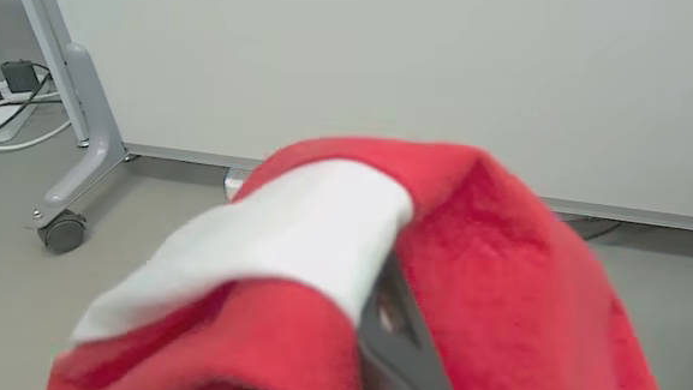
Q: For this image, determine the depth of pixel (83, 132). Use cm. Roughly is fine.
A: It's about 110 centimeters away.
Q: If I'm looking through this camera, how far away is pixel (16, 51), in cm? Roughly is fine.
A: That's 159 centimeters.
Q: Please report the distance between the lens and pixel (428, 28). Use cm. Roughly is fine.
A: Maybe 66 centimeters.
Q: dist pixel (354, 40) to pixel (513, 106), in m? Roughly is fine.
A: It's about 0.20 meters.
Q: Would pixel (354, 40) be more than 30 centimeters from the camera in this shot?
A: Yep.
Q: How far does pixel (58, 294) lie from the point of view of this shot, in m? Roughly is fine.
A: Close to 0.78 meters.
